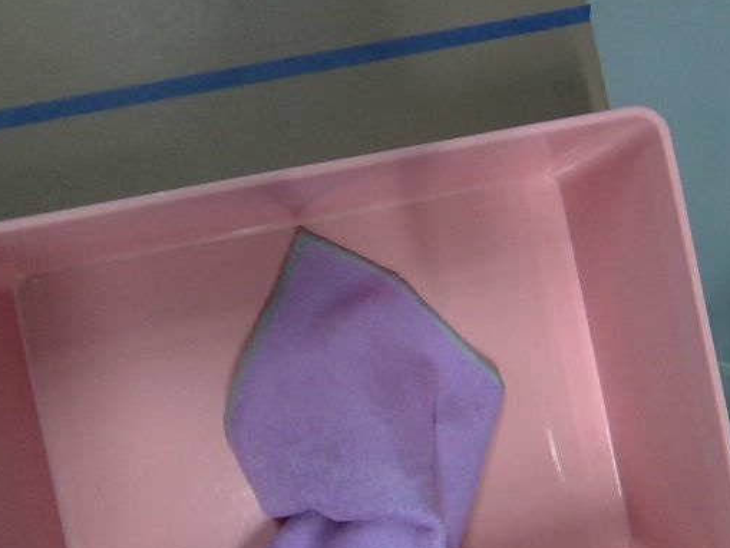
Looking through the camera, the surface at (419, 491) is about 293 millimetres away.
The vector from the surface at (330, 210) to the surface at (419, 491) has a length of 150 millimetres.
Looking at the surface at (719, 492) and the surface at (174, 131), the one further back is the surface at (174, 131).
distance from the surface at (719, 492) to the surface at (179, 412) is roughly 260 millimetres
